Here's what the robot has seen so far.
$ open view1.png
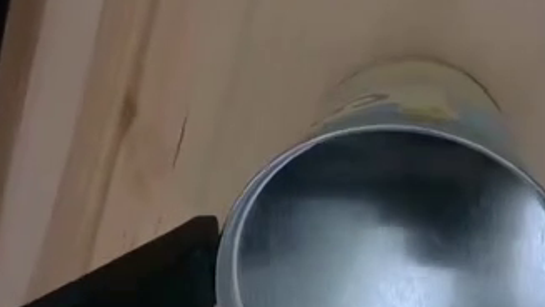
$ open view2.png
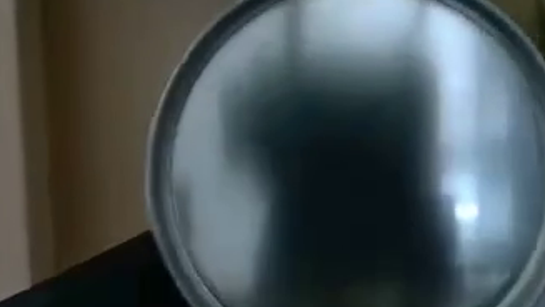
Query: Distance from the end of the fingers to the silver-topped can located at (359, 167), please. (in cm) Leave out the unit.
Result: 4
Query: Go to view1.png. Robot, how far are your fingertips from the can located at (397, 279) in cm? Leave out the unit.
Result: 1
